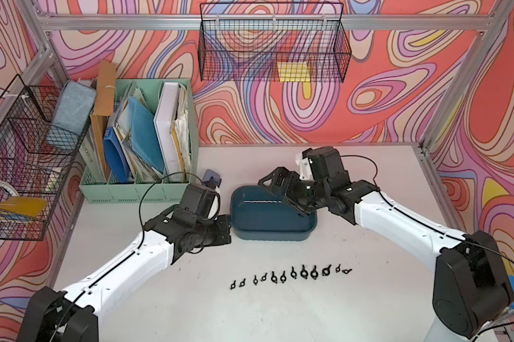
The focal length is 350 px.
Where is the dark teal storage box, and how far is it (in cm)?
(255, 215), 104.3 cm
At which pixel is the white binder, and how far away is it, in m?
(172, 113), 0.943 m
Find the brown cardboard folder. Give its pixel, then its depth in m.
(104, 107), 0.857 m
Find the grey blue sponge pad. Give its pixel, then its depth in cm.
(76, 99), 82.0 cm
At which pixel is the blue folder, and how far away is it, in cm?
(145, 144), 97.6 cm
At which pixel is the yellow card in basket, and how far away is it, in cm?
(31, 207), 68.9 cm
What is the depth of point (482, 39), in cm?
93.7
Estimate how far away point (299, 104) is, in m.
1.145
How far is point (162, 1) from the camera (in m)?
0.895
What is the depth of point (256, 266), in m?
0.943
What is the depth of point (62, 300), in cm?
44.9
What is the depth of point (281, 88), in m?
1.099
